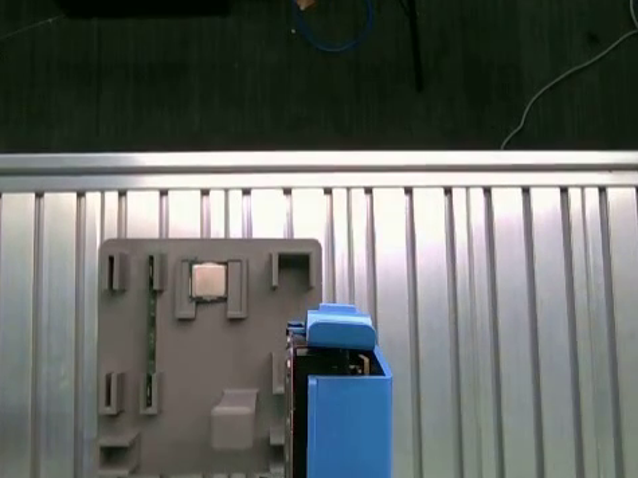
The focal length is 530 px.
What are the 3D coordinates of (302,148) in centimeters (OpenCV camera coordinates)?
(-4.3, -23.2, 138.5)

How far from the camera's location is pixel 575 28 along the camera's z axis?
59.62 inches

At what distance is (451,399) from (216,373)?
0.23 meters

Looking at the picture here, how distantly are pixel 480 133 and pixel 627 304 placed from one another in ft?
3.19

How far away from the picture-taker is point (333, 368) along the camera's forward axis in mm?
123

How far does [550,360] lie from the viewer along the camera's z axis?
1.707ft

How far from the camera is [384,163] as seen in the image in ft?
1.76

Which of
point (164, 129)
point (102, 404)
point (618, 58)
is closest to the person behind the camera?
point (102, 404)

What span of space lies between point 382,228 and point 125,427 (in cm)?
30.5

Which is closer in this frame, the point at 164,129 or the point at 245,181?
the point at 245,181

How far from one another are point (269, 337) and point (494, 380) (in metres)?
0.22

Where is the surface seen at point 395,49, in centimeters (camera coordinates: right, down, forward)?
(20.2, -50.3, 145.1)

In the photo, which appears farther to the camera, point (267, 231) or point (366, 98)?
point (366, 98)

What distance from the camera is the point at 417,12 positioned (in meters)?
1.47

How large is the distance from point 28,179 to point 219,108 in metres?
0.92

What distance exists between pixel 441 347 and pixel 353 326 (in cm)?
41.3

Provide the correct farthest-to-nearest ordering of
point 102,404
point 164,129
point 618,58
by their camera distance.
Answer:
point 618,58 → point 164,129 → point 102,404

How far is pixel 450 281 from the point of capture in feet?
1.72

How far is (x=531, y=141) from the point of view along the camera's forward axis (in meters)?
1.45

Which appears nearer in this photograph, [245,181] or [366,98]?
[245,181]

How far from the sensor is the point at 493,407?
1.669 ft

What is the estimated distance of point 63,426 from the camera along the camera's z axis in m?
0.47

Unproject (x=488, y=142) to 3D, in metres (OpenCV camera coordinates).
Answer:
(0.445, -0.252, 1.437)
